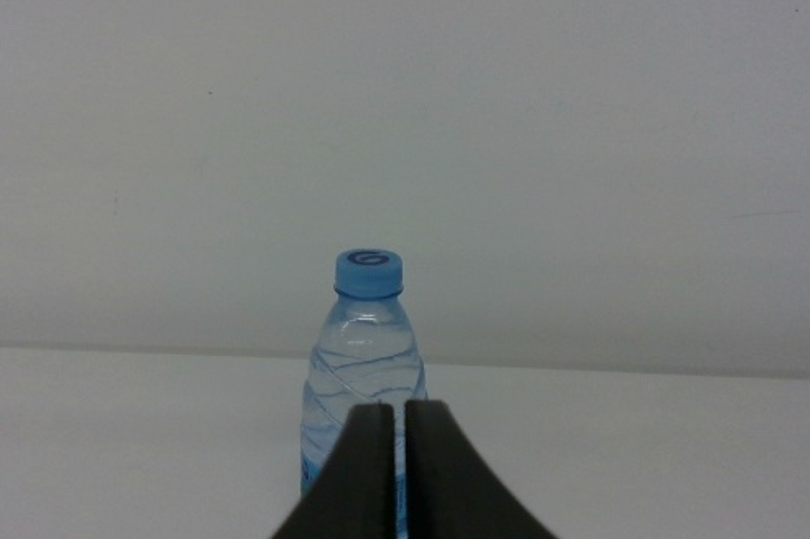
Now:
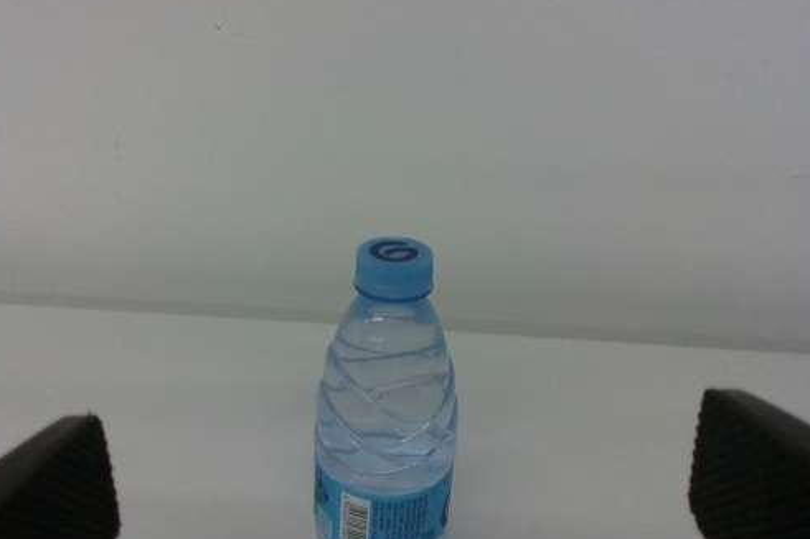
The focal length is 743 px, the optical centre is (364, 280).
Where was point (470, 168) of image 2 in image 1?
[441, 213]
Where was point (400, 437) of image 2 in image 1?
hidden
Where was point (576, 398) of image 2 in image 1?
[543, 417]
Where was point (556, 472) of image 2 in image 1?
[524, 478]
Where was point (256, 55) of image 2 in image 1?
[245, 113]
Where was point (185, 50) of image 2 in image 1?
[181, 110]
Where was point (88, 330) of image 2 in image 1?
[86, 367]
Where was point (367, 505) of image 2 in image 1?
hidden
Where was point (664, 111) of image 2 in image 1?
[611, 158]
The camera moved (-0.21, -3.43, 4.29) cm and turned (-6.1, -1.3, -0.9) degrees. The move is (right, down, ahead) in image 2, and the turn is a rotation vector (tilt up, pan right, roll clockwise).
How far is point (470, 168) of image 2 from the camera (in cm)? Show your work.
Same point in image 1: (441, 213)
Lens distortion: small
Without the rotation = (441, 213) rotated by (6.1, 1.3, 0.9) degrees = (461, 133)
Disparity in y = 133 - 168 = -35 px
Pixels from centre = 133 - 280 = -147 px
Depth = (focal length × move down - pixels from centre × move ahead) / disparity = (743 × (-3.43) - (-147) × 4.29) / (-35) = (-2548.49 - (-630.63)) / (-35) = -1917.86 / (-35) = 54.8 cm
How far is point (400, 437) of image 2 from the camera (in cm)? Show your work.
Same point in image 1: hidden, so can't triangulate
Estimated depth ≈ 30.6 cm
